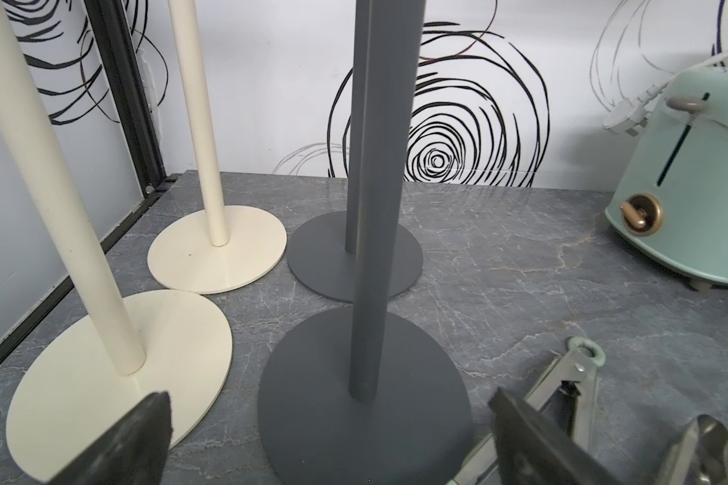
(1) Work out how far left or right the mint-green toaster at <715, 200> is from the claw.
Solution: 31.8 centimeters right
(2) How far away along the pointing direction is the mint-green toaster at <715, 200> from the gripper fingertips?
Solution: Around 19.0 centimeters
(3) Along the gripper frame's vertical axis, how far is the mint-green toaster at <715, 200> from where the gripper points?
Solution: 3.0 centimeters down
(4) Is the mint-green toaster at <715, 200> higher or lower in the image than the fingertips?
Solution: Higher
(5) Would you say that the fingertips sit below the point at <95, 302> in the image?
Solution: Yes
